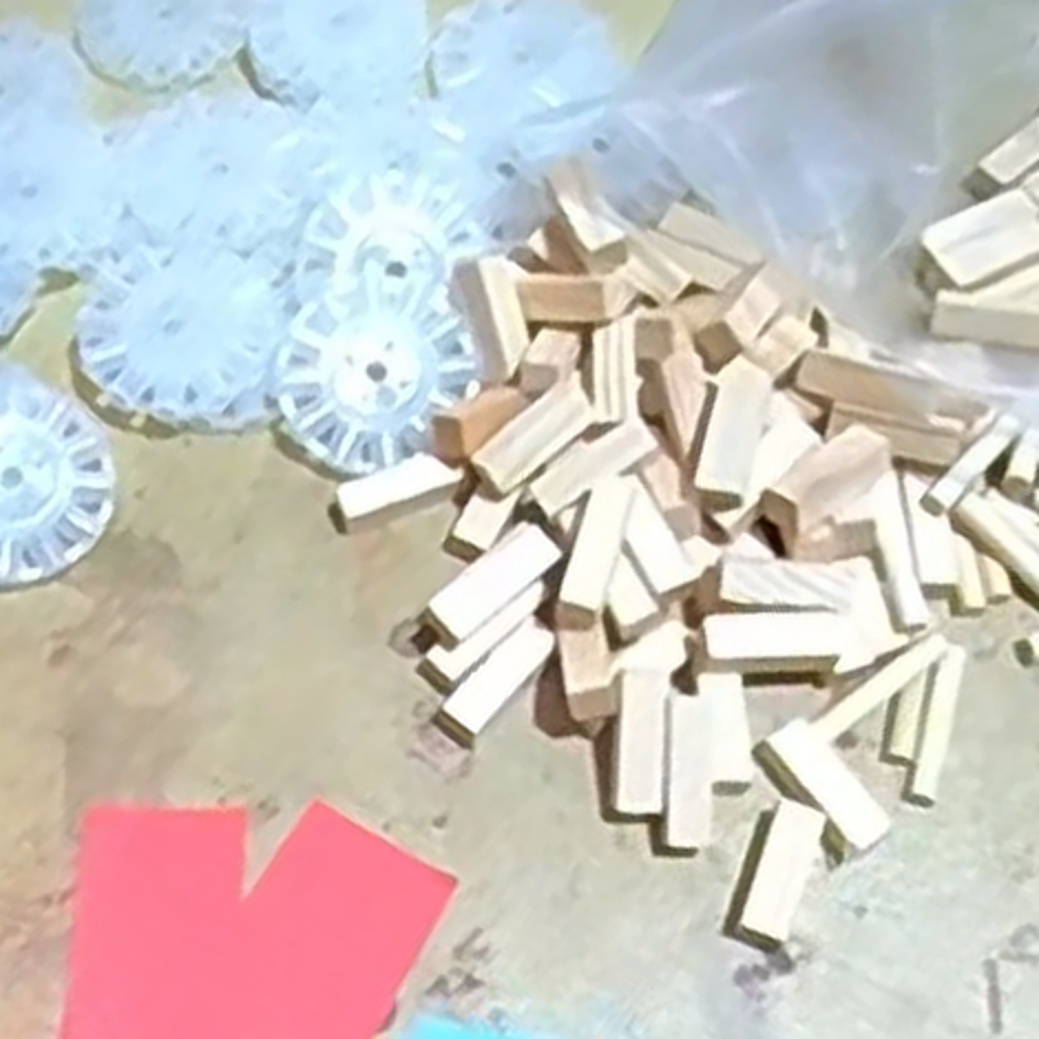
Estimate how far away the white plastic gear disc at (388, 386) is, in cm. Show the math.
Edges: (276, 373), (478, 373)
Physical size ≈ 4.0 cm
Size in the image = 478 - 276 = 202 px
Focal length ≈ 1650 px
Depth = focal length · physical size / size in the image = 1650 · 4.0 / 202 = 32.7 cm
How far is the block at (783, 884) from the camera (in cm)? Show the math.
Edges: (806, 806), (751, 943)
Physical size ≈ 2.6 cm
Size in the image = √((806 - 751)² + (943 - 806)²) = 148 px
Depth = focal length · physical size / size in the image = 1650 · 2.6 / 148 = 29.0 cm
